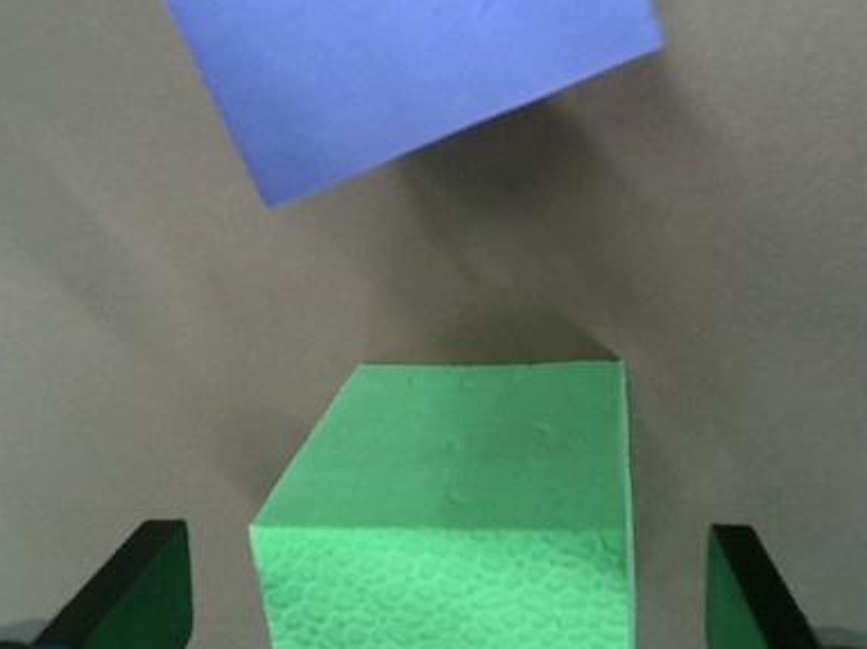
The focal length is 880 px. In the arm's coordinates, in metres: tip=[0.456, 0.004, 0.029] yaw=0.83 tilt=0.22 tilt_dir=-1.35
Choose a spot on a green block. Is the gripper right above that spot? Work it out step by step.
Green block: at (442, 537)
Going straight down, the gripper lands at: (447, 573)
Error right in the image ≈ 0.005 m
Error up in the image ≈ 0.024 m
Image right, in the arm's axes = (cos(yaw), sin(yaw)) = (cos(0.83), sin(0.83)) = (0.675, 0.738)
Image up, in the arm's axes = (-sin(yaw), cos(yaw)) = (-0.738, 0.675)
Move = error right × image right + error up × image up = 0.005 × (0.675, 0.738) + 0.024 × (-0.738, 0.675) = (-0.014, 0.020) m
New position = tip + move = (0.456, 0.004) + (-0.014, 0.020) = (0.442, 0.024) m
Distance to move = √((-0.014)² + 0.020²) = 0.024 m
Lined up (within 0.02 m)? 0.024 ≥ 0.02, so no
